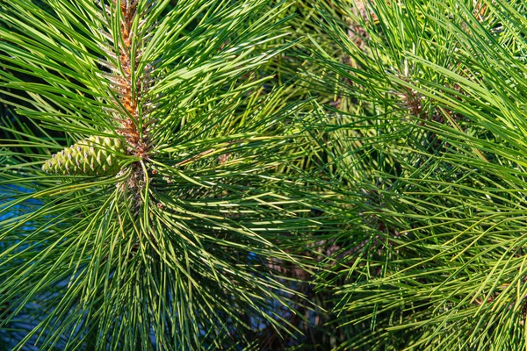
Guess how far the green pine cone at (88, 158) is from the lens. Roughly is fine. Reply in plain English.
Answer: Along the camera's viewing axis, the green pine cone at (88, 158) is 0.69 m out.
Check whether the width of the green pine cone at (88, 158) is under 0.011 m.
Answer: no
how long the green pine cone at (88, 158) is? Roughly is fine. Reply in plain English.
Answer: Measured along its longest side, the green pine cone at (88, 158) is about 0.06 m.
